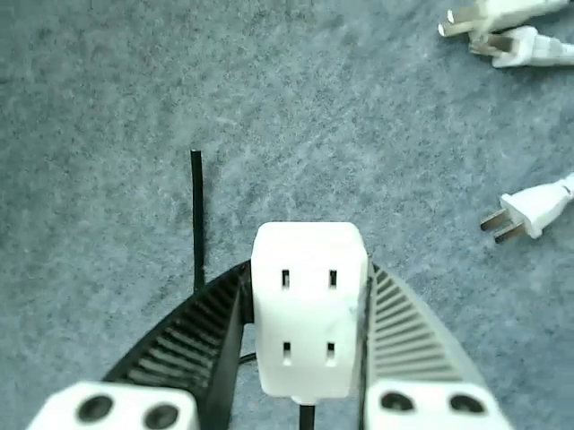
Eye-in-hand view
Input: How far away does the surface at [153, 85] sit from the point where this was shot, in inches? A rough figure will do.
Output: Roughly 8 in
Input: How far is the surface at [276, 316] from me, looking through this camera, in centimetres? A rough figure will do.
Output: Roughly 12 cm
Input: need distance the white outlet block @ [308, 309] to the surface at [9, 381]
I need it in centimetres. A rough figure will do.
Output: Roughly 23 cm
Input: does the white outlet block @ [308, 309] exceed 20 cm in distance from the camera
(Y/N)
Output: N
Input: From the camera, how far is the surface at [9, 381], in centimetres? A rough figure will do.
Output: Roughly 25 cm
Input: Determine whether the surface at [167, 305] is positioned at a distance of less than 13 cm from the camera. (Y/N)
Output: N
